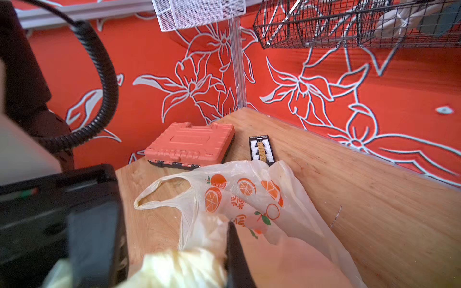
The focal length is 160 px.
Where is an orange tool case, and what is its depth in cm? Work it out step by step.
Location: (189, 147)
Edges: (150, 144), (229, 147)
Span in the image = √((229 − 150)² + (147 − 144)²) = 79 px
Real span ≈ 27.0 cm
Depth = focal length × real span / span in the image = 160 × 27.0 / 79 = 54.7 cm
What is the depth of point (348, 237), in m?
0.296
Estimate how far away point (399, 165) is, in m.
0.402
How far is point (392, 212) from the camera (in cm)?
31.8
